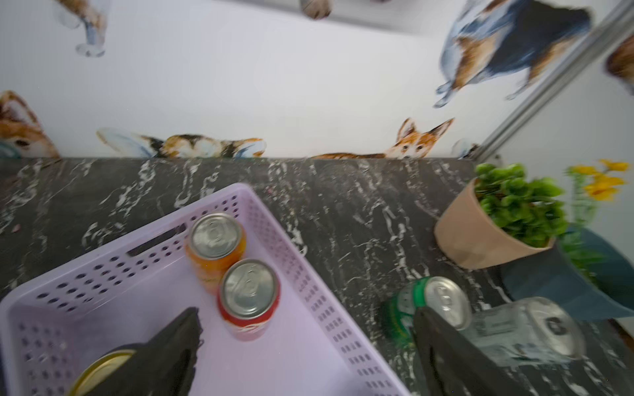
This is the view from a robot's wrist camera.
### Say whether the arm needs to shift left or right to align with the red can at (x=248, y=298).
left

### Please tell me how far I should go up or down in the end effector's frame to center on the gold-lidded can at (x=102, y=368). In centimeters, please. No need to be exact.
10 centimeters down

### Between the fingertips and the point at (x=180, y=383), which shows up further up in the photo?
the fingertips

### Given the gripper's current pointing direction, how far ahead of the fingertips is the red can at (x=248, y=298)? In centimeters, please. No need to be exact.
9 centimeters

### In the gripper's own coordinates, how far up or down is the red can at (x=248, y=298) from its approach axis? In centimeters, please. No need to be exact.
9 centimeters down

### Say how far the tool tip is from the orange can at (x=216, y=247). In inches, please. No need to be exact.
7 inches

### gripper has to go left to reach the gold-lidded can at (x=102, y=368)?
yes

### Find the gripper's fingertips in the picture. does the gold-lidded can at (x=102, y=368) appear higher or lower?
lower

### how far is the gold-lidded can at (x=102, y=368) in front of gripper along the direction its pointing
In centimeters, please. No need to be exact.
3 centimeters

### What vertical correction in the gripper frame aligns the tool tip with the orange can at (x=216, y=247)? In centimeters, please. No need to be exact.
7 centimeters down

